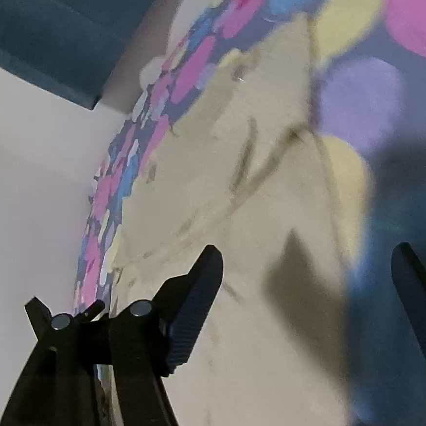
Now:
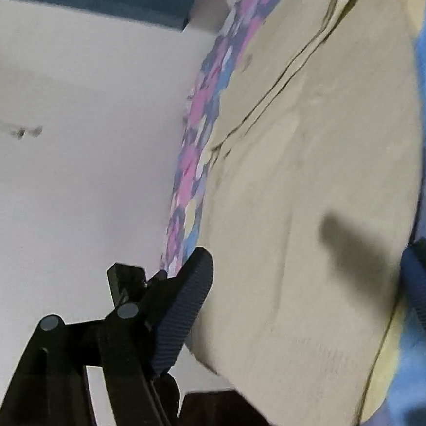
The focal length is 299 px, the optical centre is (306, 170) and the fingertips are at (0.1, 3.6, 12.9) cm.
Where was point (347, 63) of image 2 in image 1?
[262, 263]
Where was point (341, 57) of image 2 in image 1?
[253, 246]
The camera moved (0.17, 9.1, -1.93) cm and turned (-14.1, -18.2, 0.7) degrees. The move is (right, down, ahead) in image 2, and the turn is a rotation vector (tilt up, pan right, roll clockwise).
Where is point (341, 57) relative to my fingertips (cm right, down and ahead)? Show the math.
Match in image 1: (253, 246)
Lens distortion: too large to triangulate
Depth ≈ 22.2 cm
Right of the camera ≈ 2.7 cm
Down from the camera ≈ -8.9 cm
From the fingertips = (right, down, depth) - fingertips = (2.7, -8.9, 22.2) - (0.1, 3.6, 12.9) = (2.6, -12.5, 9.3) cm
Would closing now pinch that exact spot? no
